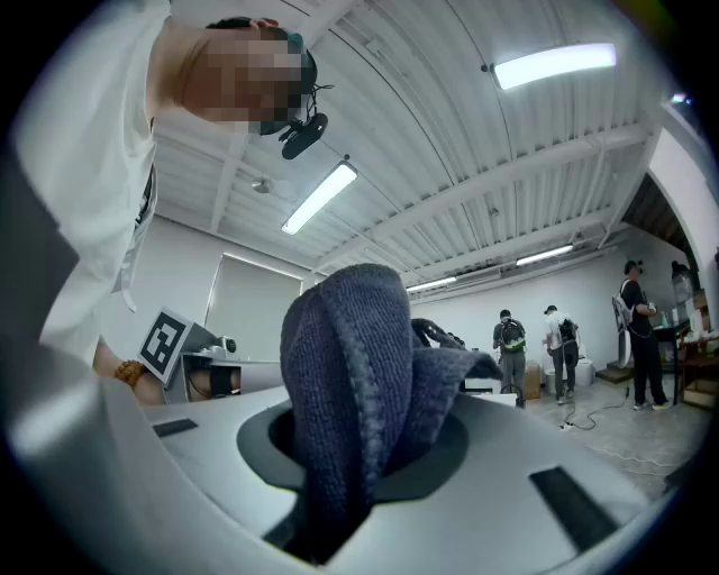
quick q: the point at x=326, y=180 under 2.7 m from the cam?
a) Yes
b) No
a

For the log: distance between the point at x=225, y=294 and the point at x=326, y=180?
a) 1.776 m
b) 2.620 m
b

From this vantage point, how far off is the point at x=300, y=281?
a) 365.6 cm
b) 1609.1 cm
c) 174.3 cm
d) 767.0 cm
a

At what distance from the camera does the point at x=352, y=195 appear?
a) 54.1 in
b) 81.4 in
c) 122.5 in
b

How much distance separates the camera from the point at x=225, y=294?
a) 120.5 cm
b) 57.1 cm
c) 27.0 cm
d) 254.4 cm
d

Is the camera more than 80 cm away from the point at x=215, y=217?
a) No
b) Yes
b

